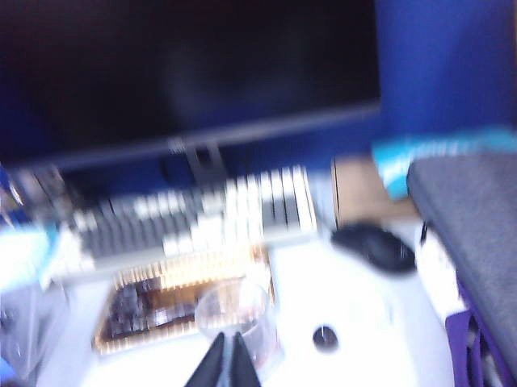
How much left-right adjustment before the fingers are lined up with the mouse?
Answer: Roughly 153 millimetres to the right for the mouse.
If I want the jaws centered on the cherry vertically in the wrist view, how far up or down do I go?
Answer: Move 285 millimetres down.
how far left-right is the cherry relative to the hand
Answer: 77 millimetres to the right to line up with the cherry.
